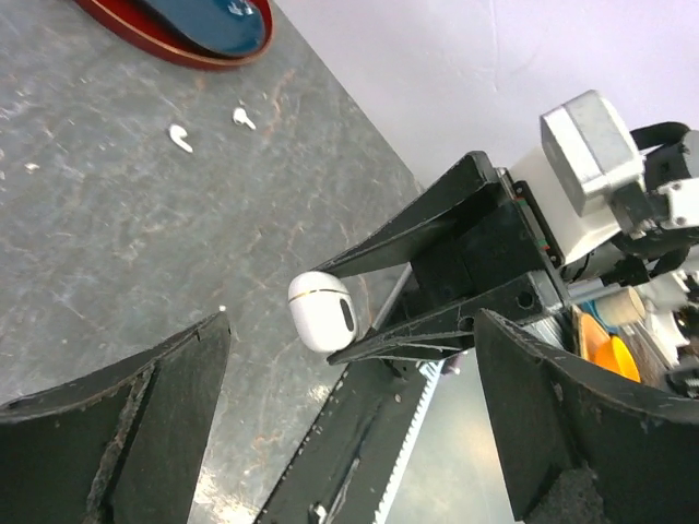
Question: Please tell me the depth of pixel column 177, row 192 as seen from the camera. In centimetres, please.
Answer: 45

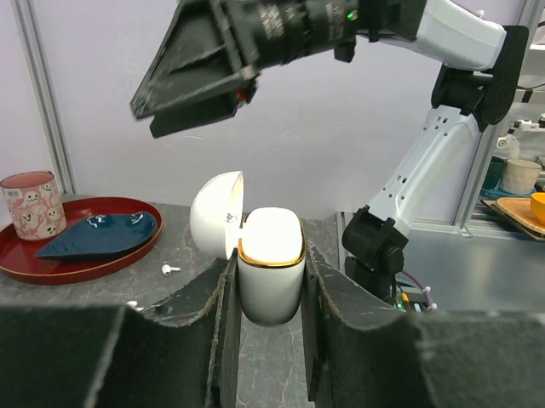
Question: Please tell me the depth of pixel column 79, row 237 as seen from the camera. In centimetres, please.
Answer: 63

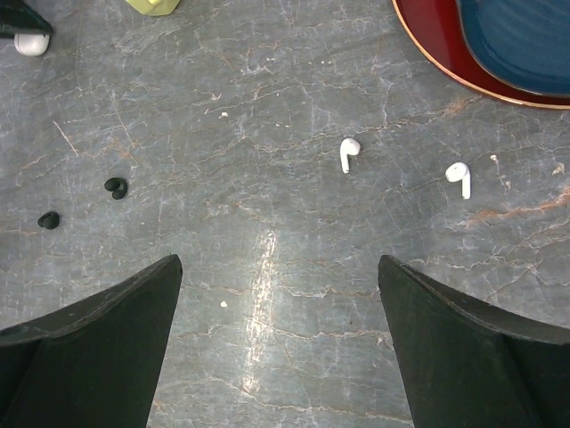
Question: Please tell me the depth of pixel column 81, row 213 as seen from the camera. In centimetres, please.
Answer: 43

